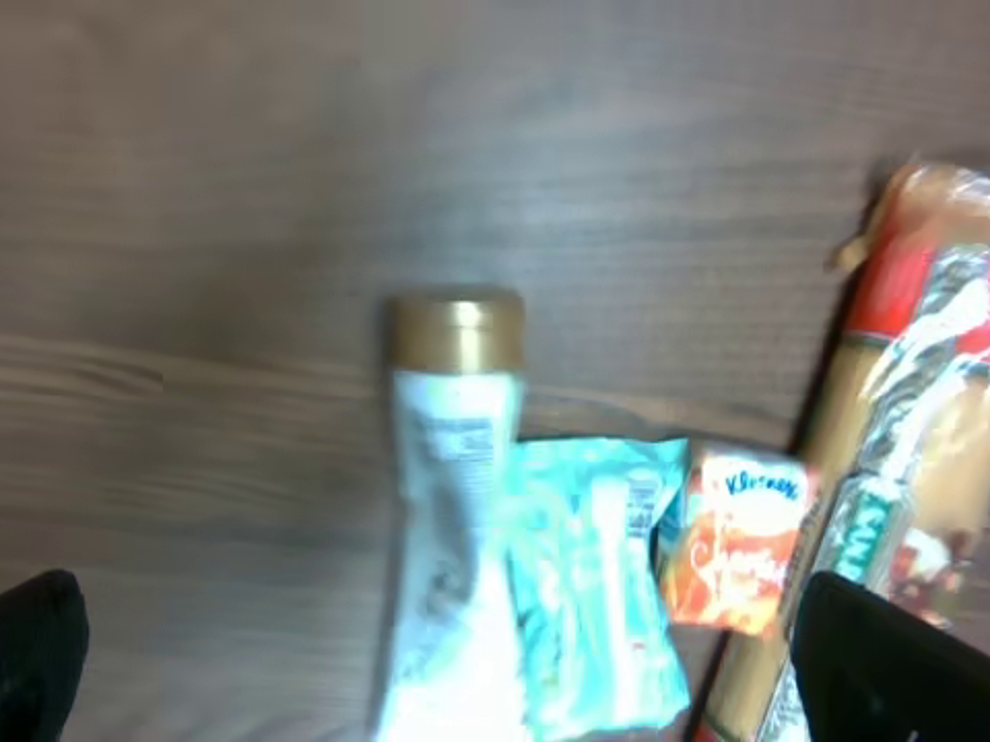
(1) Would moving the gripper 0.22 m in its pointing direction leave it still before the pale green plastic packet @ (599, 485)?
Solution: no
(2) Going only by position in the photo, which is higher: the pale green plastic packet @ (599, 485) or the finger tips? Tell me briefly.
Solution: The pale green plastic packet @ (599, 485) is higher in the photo.
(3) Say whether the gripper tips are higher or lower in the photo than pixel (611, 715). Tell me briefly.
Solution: The gripper tips are higher in the photo.
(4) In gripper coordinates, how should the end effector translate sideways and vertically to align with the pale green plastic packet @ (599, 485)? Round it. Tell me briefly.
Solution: Move 0.07 m to the right and 0.09 m down.
